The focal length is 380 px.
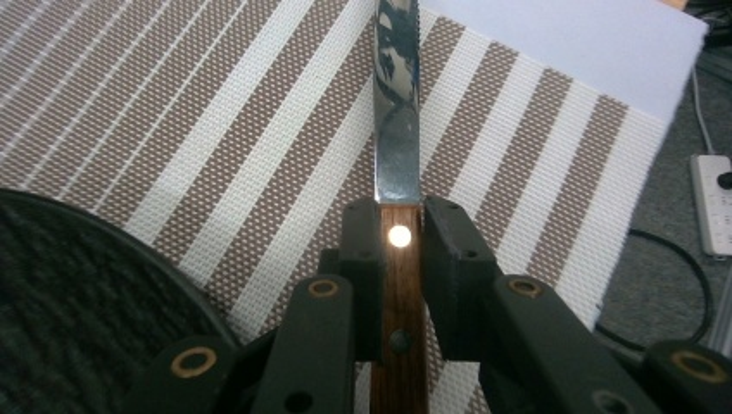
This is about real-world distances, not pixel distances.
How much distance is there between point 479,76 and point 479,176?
1.56 inches

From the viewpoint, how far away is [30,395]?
10.0 cm

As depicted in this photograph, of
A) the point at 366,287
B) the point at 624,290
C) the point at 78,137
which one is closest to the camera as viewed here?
the point at 366,287

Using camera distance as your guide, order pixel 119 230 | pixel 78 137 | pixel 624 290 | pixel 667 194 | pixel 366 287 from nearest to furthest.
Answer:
pixel 366 287 < pixel 119 230 < pixel 78 137 < pixel 624 290 < pixel 667 194

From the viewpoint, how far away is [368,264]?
2.96 inches

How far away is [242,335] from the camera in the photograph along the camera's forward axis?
11.6cm

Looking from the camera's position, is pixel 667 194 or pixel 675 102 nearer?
pixel 675 102

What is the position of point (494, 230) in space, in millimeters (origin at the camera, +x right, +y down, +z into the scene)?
(44, 8, 127)

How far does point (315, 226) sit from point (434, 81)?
69 mm

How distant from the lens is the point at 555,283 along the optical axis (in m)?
0.125

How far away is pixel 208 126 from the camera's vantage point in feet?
0.431

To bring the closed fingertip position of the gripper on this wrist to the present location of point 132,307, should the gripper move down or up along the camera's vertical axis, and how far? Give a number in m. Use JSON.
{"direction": "down", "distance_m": 0.019}

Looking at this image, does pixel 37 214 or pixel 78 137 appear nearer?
pixel 37 214

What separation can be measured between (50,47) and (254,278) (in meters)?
0.115

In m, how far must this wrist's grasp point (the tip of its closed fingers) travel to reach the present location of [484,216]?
0.036

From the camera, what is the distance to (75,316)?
0.102 meters

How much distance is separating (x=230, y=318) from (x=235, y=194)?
40 mm

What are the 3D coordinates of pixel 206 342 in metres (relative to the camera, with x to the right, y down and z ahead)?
(-0.026, 0.022, 0.062)

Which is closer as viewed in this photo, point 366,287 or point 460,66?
point 366,287

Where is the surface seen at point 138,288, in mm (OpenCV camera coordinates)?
(-60, 22, 99)

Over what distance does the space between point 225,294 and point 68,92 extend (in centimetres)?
9.3

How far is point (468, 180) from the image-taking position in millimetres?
131

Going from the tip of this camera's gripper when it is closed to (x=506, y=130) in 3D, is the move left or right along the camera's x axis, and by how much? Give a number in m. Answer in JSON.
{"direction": "right", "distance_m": 0.043}

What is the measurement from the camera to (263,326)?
0.117 meters

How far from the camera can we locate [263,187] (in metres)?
0.127

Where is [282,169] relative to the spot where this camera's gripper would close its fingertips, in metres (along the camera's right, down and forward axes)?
(-0.037, -0.021, 0.017)

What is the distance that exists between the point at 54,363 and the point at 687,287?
38.24 inches
